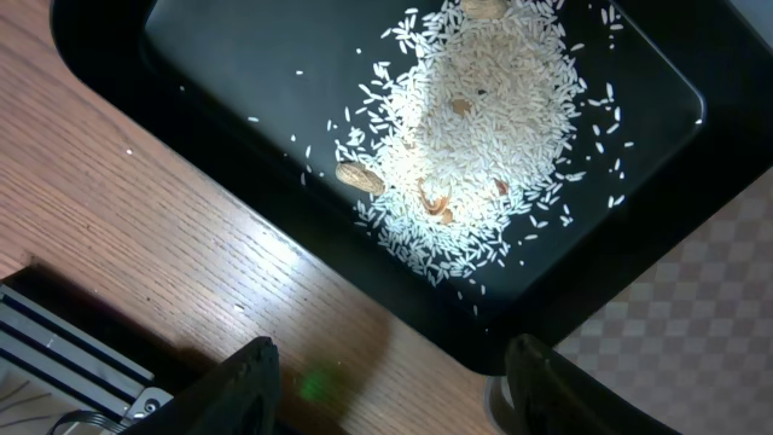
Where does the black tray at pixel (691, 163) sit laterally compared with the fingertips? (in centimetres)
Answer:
15.3 right
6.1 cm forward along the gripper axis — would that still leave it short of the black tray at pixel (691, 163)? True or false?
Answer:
true
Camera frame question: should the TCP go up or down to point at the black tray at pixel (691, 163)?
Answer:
up
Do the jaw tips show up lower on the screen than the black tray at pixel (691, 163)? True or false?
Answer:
true
